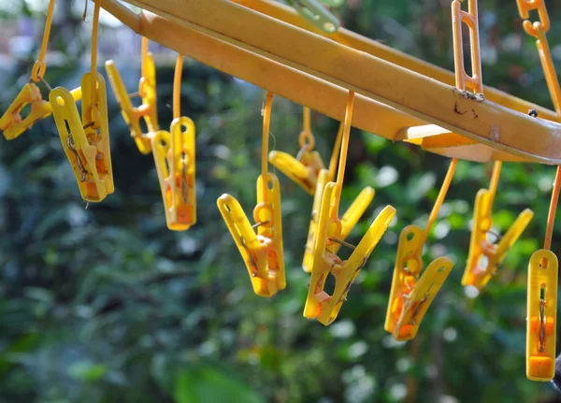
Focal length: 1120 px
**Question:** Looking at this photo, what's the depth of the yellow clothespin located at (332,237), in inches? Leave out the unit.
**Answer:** 22.2

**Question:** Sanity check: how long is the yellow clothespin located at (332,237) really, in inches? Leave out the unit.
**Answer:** 4.5

